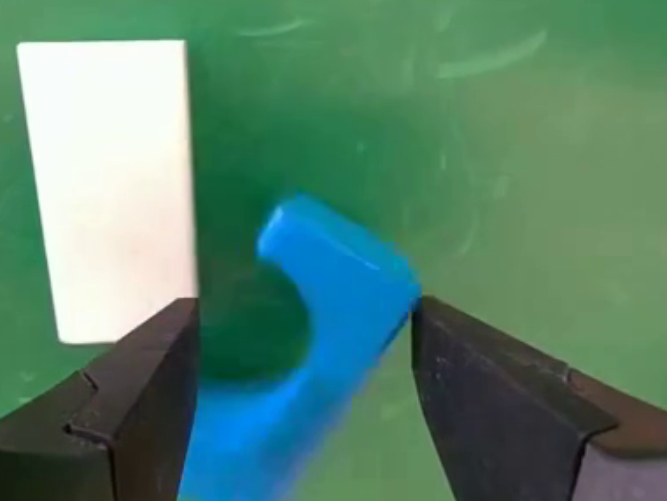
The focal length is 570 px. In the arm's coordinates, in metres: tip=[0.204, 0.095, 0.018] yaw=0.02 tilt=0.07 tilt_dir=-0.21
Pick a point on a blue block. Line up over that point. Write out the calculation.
Blue block: at (321, 295)
Where the gripper would land: (316, 321)
Error right in the picture ≈ 0.000 m
Error up in the picture ≈ 0.005 m
Picture right, in the arm's axes = (cos(yaw), sin(yaw)) = (cos(0.02), sin(0.02)) = (1.000, 0.020)
Picture up, in the arm's axes = (-sin(yaw), cos(yaw)) = (-0.020, 1.000)
Move = error right × picture right + error up × picture up = 0.000 × (1.000, 0.020) + 0.005 × (-0.020, 1.000) = (0.000, 0.005) m
New position = tip + move = (0.204, 0.095) + (0.000, 0.005) = (0.204, 0.100) m
Length of the move = √(0.000² + 0.005²) = 0.005 m
Already lined up (within 0.02 m)? 0.005 < 0.02, so yes
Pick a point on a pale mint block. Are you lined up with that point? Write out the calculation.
Pale mint block: at (107, 183)
Where the gripper would land: (316, 321)
Error right in the picture ≈ -0.041 m
Error up in the picture ≈ 0.025 m
Picture right, in the arm's axes = (cos(yaw), sin(yaw)) = (cos(0.02), sin(0.02)) = (1.000, 0.020)
Picture up, in the arm's axes = (-sin(yaw), cos(yaw)) = (-0.020, 1.000)
Move = error right × picture right + error up × picture up = -0.041 × (1.000, 0.020) + 0.025 × (-0.020, 1.000) = (-0.042, 0.024) m
New position = tip + move = (0.204, 0.095) + (-0.042, 0.024) = (0.162, 0.119) m
Length of the move = √((-0.042)² + 0.024²) = 0.048 m
Lined up (within 0.02 m)? 0.048 ≥ 0.02, so no
